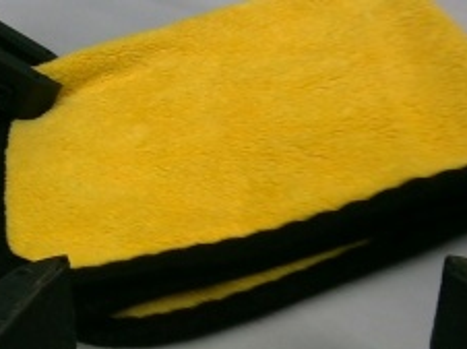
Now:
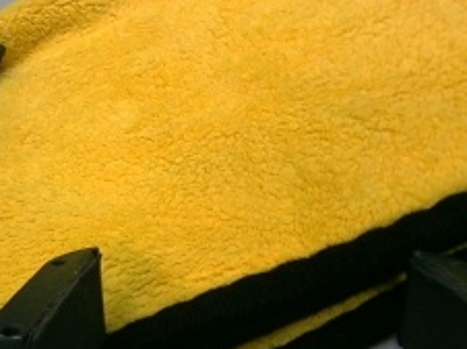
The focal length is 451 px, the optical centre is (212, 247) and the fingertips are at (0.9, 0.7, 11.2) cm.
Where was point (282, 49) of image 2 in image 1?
[258, 95]
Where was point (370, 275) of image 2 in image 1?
[280, 254]
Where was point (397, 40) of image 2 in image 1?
[344, 93]
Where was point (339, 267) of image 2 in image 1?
[263, 245]
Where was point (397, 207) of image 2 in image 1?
[313, 208]
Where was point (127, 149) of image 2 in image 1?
[134, 158]
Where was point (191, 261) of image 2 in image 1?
[161, 231]
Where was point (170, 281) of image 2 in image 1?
[144, 242]
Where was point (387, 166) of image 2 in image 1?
[313, 180]
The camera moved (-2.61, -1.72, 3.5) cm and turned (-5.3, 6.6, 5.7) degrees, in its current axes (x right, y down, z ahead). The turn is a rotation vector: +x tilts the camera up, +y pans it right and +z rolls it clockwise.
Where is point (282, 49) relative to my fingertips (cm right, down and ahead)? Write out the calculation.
Match in image 1: (258, 95)
Lens distortion: small
Without the rotation = (258, 95) rotated by (5.3, -6.6, -5.7) degrees = (189, 46)
Disparity in x = 189 - 282 = -93 px
Pixels from centre = 189 - 212 = -23 px
Depth = (focal length × move right - pixels from centre × move ahead) / disparity = (451 × (-2.61) - (-23) × 3.5) / (-93) = (-1177.11 - (-80.5)) / (-93) = -1096.61 / (-93) = 11.8 cm
Right of the camera = (x - centre x) × depth / focal length = (282 - 212) × 11.8 / 451 = 1.8 cm
Down from the camera = (y - centre y) × depth / focal length = (49 - 247) × 11.8 / 451 = -5.2 cm
From the fingertips = (right, down, depth) - fingertips = (1.8, -5.2, 11.8) - (0.9, 0.7, 11.2) = (0.9, -5.9, 0.6) cm
Between the fingers? no
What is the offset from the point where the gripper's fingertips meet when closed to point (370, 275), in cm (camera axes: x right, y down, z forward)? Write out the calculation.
Match in image 1: (280, 254)
Lens distortion: small
Without the rotation = (280, 254) rotated by (5.3, -6.6, -5.7) degrees = (226, 208)
Disparity in x = 226 - 370 = -144 px
Pixels from centre = 226 - 212 = 14 px
Depth = (focal length × move right - pixels from centre × move ahead) / disparity = (451 × (-2.61) - 14 × 3.5) / (-144) = (-1177.11 - 49) / (-144) = -1226.11 / (-144) = 8.5 cm
Right of the camera = (x - centre x) × depth / focal length = (370 - 212) × 8.5 / 451 = 3.0 cm
Down from the camera = (y - centre y) × depth / focal length = (275 - 247) × 8.5 / 451 = 0.5 cm
From the fingertips = (right, down, depth) - fingertips = (3.0, 0.5, 8.5) - (0.9, 0.7, 11.2) = (2.1, -0.2, -2.7) cm
Between the fingers? maybe
